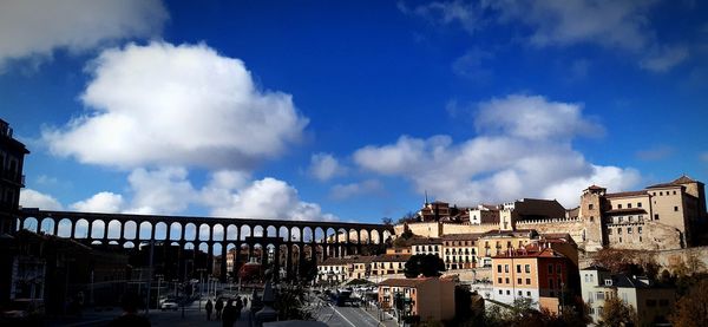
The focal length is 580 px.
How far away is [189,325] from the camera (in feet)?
83.3

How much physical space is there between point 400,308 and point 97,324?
1664 inches

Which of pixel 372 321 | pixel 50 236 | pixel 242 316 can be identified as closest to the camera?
pixel 242 316

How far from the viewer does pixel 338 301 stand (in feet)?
240

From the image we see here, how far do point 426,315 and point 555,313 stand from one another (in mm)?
15052

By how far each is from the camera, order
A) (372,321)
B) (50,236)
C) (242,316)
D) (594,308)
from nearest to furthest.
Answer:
(242,316) < (50,236) < (372,321) < (594,308)

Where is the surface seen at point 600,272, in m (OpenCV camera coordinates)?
(29.57, 13.05, 69.25)

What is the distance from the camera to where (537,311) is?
68.6m

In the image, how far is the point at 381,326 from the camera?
53312 millimetres

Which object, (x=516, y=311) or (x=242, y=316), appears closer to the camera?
(x=242, y=316)

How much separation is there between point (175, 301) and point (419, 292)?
30.4 metres

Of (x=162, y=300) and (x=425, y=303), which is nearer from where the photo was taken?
(x=162, y=300)

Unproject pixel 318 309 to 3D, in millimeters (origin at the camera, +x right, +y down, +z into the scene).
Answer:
(-2637, 10721, 42219)

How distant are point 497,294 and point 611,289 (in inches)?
665

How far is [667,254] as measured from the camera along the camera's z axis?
78.4 metres

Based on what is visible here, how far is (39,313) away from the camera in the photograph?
25.1 m

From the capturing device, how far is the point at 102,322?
27.8m

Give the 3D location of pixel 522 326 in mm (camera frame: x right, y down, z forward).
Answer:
(17007, 16470, 58281)

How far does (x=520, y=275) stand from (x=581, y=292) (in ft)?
26.0

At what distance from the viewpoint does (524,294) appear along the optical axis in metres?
74.4

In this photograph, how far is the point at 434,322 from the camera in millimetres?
67750

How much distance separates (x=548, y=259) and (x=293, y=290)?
59.7 meters

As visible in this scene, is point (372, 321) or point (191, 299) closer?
point (372, 321)
